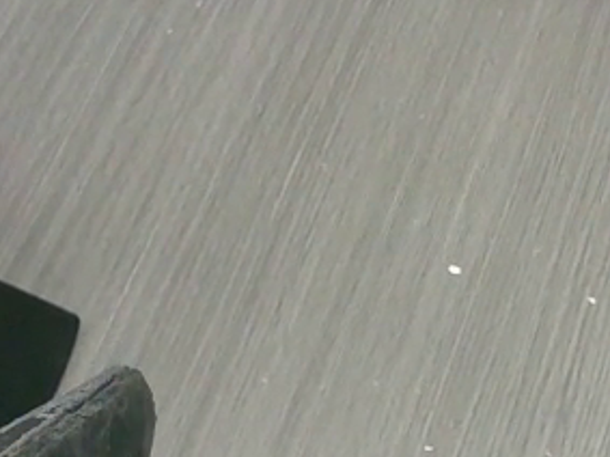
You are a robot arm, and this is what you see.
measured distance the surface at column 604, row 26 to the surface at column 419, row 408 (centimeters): 21
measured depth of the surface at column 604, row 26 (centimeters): 45
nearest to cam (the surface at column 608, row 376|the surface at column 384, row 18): surface at column 608, row 376
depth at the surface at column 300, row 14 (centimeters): 49
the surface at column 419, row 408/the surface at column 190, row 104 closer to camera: surface at column 419, row 408
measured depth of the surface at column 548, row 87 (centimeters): 44
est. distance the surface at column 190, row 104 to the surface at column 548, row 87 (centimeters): 18
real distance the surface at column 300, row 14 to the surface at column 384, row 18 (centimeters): 4
